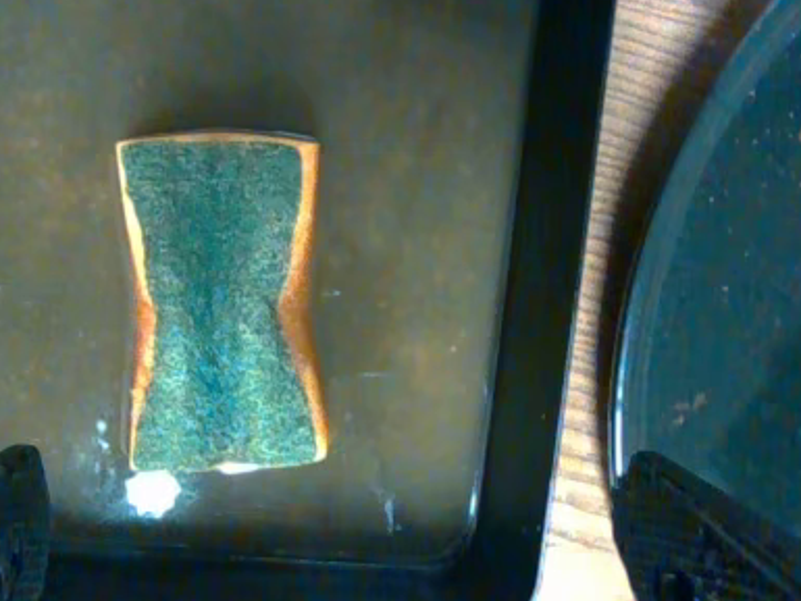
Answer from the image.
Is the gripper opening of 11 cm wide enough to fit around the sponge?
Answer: Yep
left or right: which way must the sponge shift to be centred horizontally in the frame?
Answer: Right
